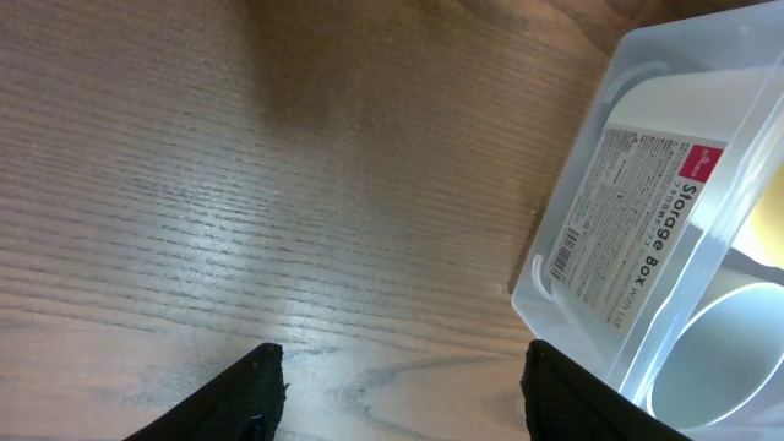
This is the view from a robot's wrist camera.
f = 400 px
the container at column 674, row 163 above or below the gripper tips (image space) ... above
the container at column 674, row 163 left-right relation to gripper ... right
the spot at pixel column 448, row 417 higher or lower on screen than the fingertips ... lower
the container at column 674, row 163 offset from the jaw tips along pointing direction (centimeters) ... 7.4
